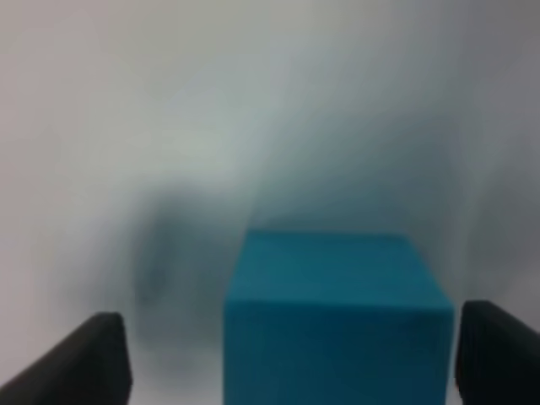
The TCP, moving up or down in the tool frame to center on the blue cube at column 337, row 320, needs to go 15 mm up.
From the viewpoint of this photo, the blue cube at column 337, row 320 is 99 mm away.
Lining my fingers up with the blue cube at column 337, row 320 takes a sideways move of 10 mm right.
